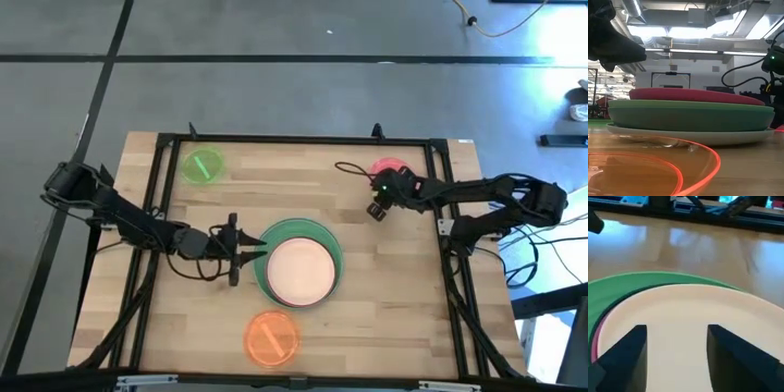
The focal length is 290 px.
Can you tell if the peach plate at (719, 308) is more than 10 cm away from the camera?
yes
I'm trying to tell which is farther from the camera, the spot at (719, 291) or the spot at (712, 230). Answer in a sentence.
The spot at (712, 230) sits farther back.
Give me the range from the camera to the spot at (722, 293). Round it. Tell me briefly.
30 cm from the camera.
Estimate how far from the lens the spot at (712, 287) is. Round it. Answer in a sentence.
I'd estimate 31 cm.
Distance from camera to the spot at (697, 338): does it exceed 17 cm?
yes
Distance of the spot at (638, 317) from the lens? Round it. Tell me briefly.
27 cm from the camera.
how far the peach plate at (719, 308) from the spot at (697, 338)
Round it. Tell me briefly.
Approximately 4 cm.
